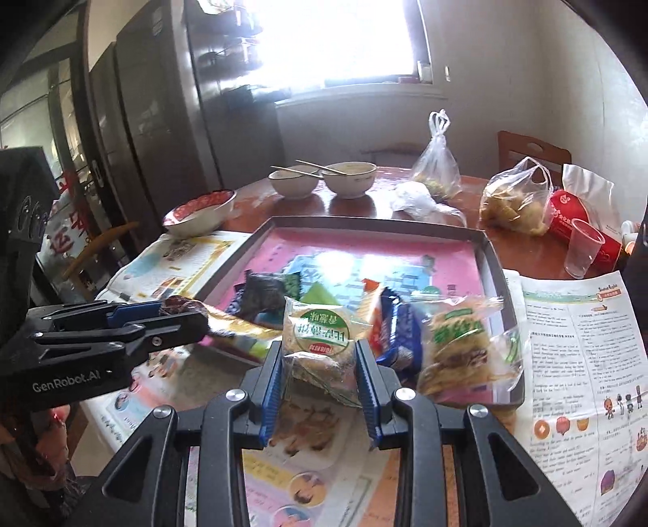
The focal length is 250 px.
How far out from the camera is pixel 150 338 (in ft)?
0.333

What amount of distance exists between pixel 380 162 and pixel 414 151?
7.61 inches

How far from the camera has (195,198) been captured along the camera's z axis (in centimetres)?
51.4

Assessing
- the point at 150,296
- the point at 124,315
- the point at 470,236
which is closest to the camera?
the point at 124,315

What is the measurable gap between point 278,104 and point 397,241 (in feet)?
4.195

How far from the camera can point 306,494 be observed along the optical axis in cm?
12.3

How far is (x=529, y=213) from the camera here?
0.958ft

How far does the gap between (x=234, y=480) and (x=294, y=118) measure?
57.69 inches

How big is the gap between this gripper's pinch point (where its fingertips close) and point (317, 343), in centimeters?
2.8

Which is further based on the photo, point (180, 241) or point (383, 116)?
point (383, 116)

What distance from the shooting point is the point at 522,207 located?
0.972 ft

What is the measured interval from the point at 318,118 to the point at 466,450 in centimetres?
141.8

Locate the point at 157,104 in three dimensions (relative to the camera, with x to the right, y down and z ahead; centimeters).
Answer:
(-65.6, -71.6, 63.3)

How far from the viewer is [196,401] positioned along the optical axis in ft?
0.612

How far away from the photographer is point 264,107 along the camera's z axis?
1.011m

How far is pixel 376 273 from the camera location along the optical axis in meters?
0.272

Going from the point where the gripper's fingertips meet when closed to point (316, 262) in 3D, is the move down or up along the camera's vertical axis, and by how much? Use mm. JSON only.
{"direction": "up", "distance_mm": 63}

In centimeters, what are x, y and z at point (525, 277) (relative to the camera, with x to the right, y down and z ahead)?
(26.4, -0.8, 24.1)

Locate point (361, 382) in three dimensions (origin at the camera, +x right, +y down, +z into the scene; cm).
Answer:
(1.6, 4.1, 9.7)

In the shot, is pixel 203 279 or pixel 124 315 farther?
pixel 203 279

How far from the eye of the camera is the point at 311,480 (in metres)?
0.132

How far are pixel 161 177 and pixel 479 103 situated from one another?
60.72 inches

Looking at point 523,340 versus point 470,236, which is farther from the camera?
point 470,236

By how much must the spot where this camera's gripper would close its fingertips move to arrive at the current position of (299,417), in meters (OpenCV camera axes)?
(-0.018, 0.066, 0.042)

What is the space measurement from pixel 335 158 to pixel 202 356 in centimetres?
129.0

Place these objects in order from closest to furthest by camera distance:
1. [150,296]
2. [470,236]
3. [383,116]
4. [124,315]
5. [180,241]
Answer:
[124,315] < [470,236] < [150,296] < [180,241] < [383,116]

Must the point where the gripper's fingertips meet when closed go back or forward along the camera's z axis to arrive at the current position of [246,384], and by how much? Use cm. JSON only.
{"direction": "back", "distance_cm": 4.4}
